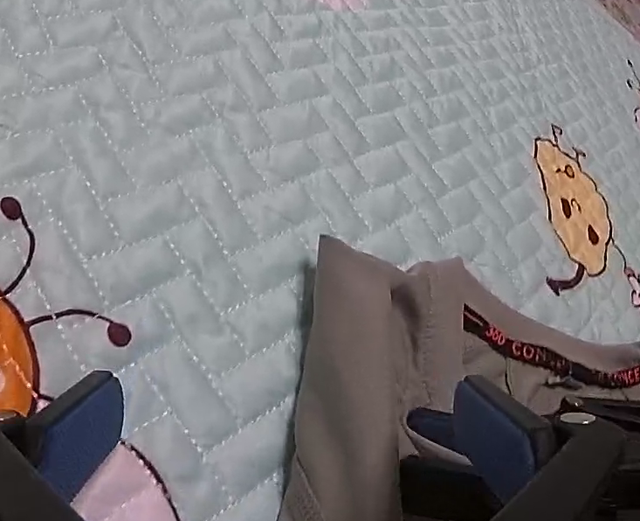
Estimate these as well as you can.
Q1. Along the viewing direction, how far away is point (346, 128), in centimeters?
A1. 26.4

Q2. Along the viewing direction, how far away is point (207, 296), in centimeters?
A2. 18.8

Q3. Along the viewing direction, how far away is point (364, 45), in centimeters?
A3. 30.5

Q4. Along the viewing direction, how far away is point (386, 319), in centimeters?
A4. 21.0

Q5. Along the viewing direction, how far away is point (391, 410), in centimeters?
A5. 19.3

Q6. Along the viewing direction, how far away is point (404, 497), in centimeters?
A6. 18.2

